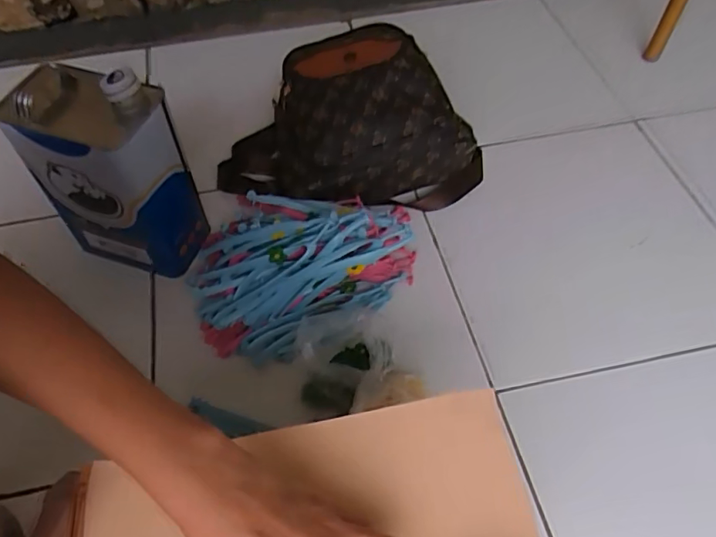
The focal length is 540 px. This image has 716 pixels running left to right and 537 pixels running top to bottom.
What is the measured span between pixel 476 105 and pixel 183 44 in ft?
2.348

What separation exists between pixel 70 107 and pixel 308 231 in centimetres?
28.8

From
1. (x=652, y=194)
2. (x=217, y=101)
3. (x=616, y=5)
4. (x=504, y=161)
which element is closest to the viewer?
(x=652, y=194)

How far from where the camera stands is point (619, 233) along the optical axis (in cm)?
75.5

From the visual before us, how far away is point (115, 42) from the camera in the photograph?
0.940m

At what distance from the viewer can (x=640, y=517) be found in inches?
28.47

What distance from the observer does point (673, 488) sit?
70.8cm

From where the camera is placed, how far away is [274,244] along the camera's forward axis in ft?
2.114

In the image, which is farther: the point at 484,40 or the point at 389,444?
the point at 484,40

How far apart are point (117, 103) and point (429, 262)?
1.375ft

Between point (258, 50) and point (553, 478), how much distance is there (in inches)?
34.95

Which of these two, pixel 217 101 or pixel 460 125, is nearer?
pixel 460 125

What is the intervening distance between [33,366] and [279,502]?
0.146 metres

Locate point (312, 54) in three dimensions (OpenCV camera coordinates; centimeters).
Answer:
(-6.9, -31.5, 79.0)

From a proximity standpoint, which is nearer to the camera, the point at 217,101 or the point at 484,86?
the point at 217,101

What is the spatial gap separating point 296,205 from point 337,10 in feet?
1.745

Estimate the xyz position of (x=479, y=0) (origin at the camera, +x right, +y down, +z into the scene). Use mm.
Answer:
(240, -533, 1083)

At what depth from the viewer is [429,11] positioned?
1.082 m

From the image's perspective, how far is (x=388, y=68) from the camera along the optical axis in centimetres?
71.6

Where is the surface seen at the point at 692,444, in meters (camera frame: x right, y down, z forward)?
(0.422, 0.222, 0.704)

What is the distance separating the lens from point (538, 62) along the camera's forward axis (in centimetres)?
124.4

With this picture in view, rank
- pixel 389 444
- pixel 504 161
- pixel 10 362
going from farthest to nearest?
pixel 504 161
pixel 389 444
pixel 10 362

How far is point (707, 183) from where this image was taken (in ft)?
3.672
